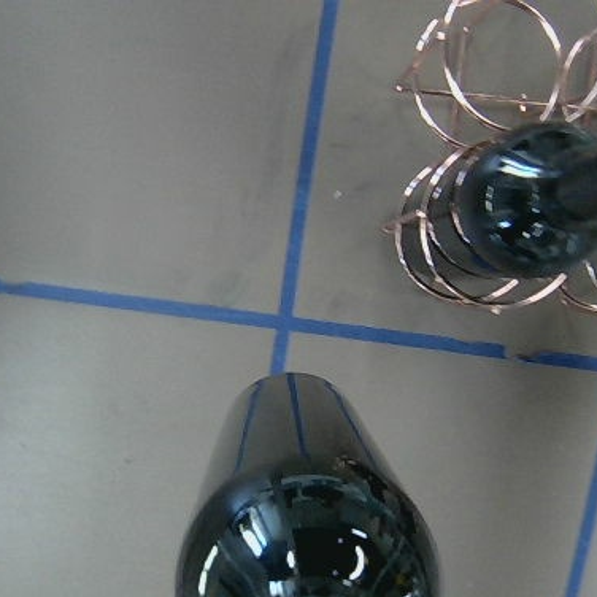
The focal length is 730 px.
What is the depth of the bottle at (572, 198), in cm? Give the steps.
Real span ≈ 5.9 cm
Opposite edges: (541, 124), (594, 248)
Span in pixels = √((594 − 541)² + (248 − 124)²) = 135 px
Depth = focal length × real span / span in pixels = 730 × 5.9 / 135 = 31.9 cm
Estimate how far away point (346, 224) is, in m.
0.49
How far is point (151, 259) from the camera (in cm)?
48.7
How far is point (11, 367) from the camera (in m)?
0.50
